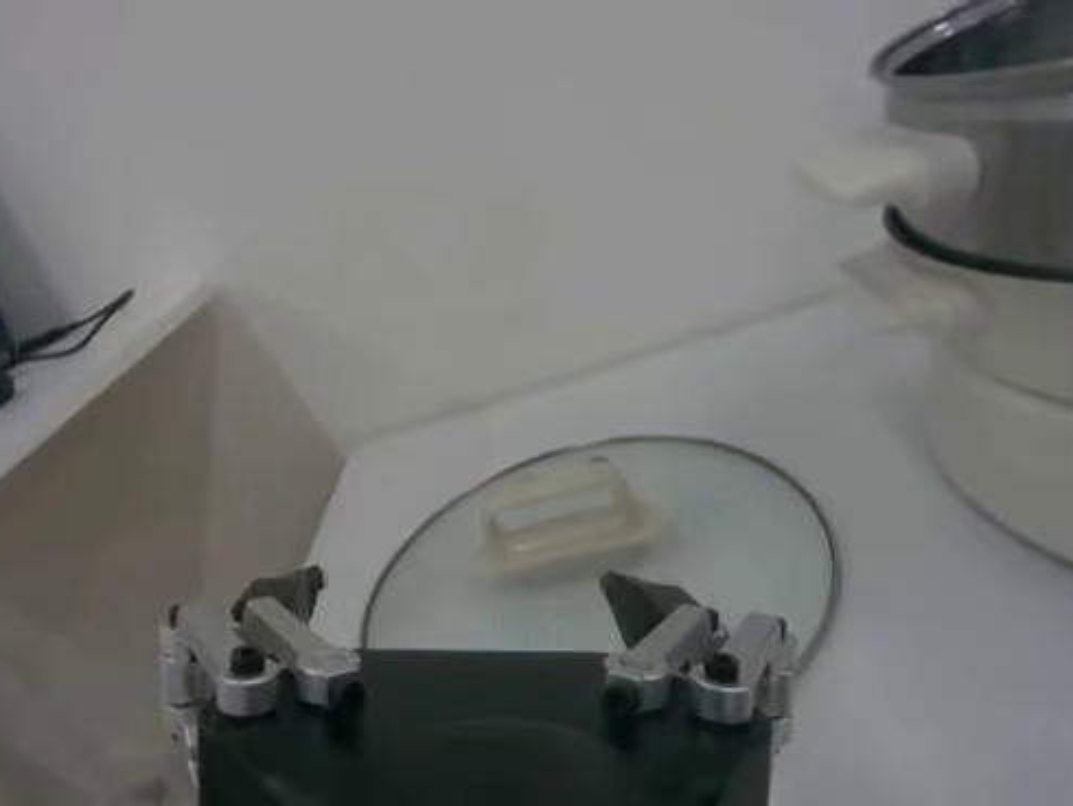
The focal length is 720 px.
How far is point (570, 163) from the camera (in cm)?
59.3
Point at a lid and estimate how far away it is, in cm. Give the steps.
Pixel: (708, 502)
Edge pixels: (411, 539), (835, 552)
Apparent span = √((835 - 411)² + (552 - 539)²) = 424 px
Actual span ≈ 27.5 cm
Depth = focal length × actual span / apparent span = 720 × 27.5 / 424 = 46.7 cm
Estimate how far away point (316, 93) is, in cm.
59.4
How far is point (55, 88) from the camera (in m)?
0.618
